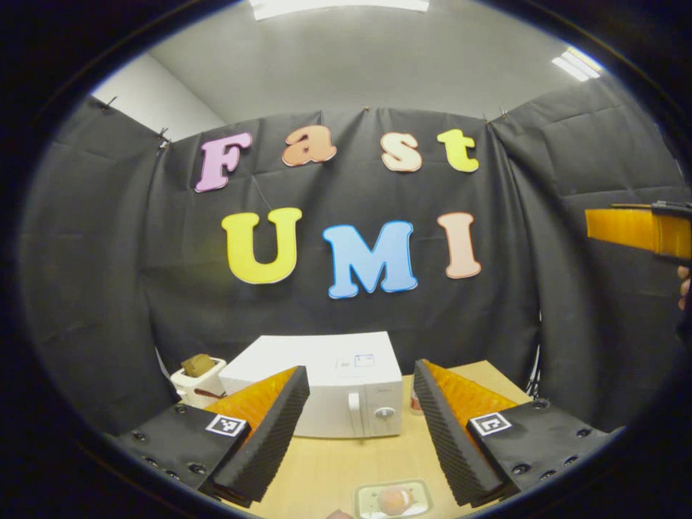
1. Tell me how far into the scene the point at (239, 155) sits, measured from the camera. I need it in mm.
Roughly 961 millimeters from the viewpoint.
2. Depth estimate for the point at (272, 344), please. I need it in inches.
Roughly 24.9 inches from the viewpoint.
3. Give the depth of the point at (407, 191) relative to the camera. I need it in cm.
About 95.1 centimeters.
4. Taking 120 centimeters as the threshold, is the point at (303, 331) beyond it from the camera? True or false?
False
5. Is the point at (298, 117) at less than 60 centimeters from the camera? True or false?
False
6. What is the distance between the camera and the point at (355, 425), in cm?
That's 41.4 centimeters.
